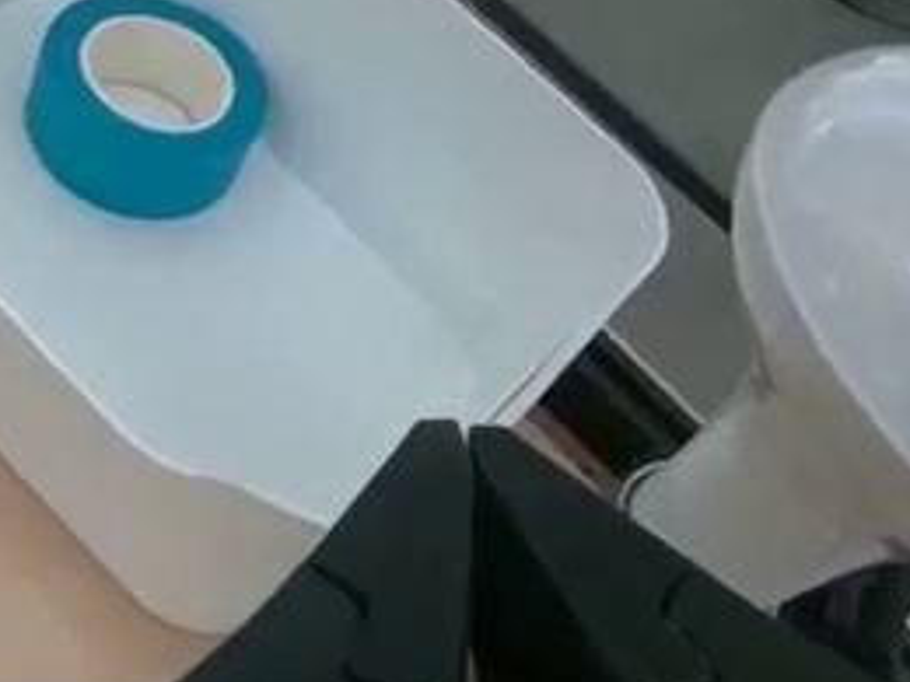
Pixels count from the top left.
What's the camera's distance to the white bin located at (197, 361)?
29.2 centimeters
The blue tape roll located at (141, 169) — depth?
29.7 centimeters
Tell me how wide the blue tape roll located at (141, 169) is.
6.1 centimeters
